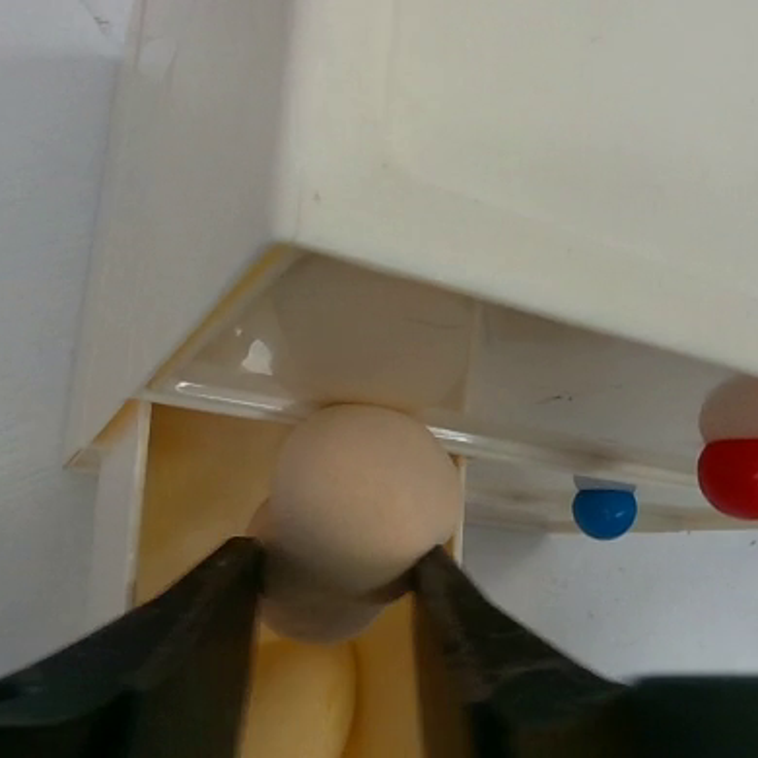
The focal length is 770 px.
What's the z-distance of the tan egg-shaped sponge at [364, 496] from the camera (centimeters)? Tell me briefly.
It's roughly 13.3 cm from the lens.

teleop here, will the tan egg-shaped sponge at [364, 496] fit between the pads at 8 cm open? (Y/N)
Y

